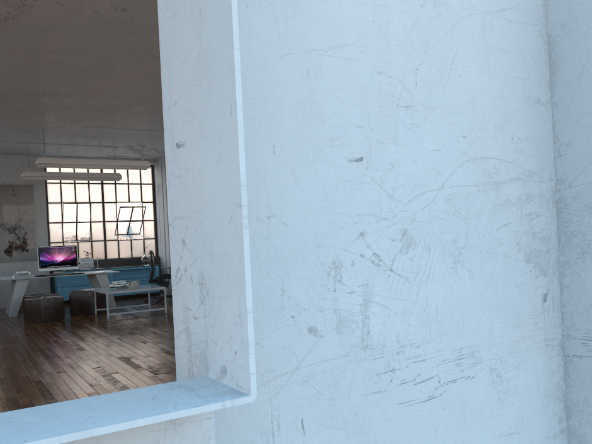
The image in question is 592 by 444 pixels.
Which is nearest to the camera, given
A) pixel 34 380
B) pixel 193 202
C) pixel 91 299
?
pixel 193 202

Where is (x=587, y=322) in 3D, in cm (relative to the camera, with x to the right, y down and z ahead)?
(94, 32, 180)

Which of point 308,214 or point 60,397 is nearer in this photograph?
point 308,214

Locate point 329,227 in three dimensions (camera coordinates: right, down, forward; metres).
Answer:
(0.08, 0.01, 1.40)

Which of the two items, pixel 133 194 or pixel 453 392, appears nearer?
pixel 453 392

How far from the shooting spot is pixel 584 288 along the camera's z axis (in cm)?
181

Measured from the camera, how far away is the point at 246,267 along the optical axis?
0.88m

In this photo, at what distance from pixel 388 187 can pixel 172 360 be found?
451 cm

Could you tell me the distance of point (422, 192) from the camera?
1569mm

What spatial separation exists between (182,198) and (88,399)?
0.41 meters

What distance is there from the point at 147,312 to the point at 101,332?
7.19ft

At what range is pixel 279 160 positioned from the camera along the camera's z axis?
52.5 inches

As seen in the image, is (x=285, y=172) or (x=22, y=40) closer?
(x=285, y=172)

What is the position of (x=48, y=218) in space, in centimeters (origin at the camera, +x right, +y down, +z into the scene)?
(-556, -8, 1257)

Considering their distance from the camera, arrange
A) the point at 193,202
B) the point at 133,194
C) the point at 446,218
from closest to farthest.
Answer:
the point at 193,202, the point at 446,218, the point at 133,194

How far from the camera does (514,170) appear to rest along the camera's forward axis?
70.1 inches

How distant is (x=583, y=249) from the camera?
5.93ft

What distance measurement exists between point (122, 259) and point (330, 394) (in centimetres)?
1260

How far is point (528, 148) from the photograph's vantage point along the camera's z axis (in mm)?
1823

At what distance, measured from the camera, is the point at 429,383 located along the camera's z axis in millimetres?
1547

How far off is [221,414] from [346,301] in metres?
0.42

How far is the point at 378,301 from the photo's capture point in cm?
147

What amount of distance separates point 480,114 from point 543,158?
320 millimetres
